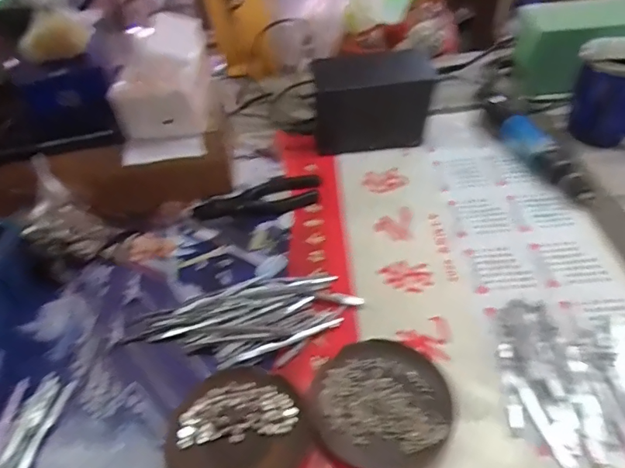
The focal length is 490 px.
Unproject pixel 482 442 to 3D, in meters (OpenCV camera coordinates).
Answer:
(0.132, 0.162, 0.377)

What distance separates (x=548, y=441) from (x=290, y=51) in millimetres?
670

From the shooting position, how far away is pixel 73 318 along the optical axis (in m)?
0.516

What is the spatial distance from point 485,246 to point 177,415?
14.23 inches

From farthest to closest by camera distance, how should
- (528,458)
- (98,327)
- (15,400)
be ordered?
(98,327) > (15,400) > (528,458)

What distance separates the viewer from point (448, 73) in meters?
0.789

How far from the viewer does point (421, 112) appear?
2.152ft

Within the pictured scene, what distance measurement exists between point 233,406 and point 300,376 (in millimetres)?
63

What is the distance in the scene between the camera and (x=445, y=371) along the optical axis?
43.0 centimetres

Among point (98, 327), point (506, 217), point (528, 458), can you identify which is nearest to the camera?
point (528, 458)

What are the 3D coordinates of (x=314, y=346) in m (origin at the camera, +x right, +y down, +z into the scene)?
(0.002, 0.107, 0.459)

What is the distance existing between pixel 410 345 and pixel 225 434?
18.2 cm

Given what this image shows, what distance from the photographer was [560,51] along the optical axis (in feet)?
2.282

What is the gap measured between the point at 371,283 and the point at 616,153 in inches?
15.70

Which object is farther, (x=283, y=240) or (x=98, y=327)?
(x=283, y=240)

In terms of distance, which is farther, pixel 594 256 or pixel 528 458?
pixel 594 256

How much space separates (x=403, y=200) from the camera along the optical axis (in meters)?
0.602

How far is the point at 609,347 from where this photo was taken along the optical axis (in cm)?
42.6

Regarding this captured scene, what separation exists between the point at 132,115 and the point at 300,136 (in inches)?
9.21

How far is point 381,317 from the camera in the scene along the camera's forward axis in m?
0.478

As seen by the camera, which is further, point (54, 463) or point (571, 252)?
point (571, 252)

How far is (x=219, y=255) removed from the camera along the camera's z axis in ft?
1.849

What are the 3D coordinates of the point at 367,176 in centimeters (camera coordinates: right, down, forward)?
(7.4, -7.7, 64.5)
